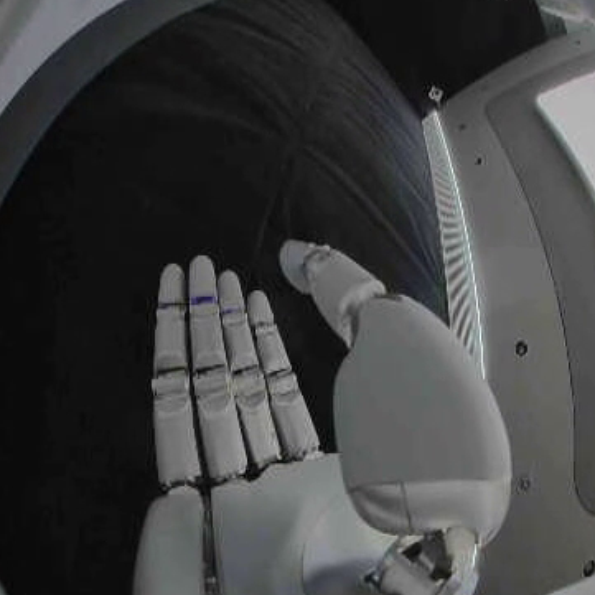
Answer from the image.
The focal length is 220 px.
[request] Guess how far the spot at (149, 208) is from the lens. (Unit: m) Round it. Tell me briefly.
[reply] The range from the camera to the spot at (149, 208) is 0.49m.
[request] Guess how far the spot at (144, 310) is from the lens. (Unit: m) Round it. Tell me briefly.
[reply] The range from the camera to the spot at (144, 310) is 0.43m.
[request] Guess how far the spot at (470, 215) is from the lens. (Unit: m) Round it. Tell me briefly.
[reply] The range from the camera to the spot at (470, 215) is 1.46m.
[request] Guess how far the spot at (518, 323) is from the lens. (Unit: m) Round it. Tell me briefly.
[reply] The range from the camera to the spot at (518, 323) is 0.96m.
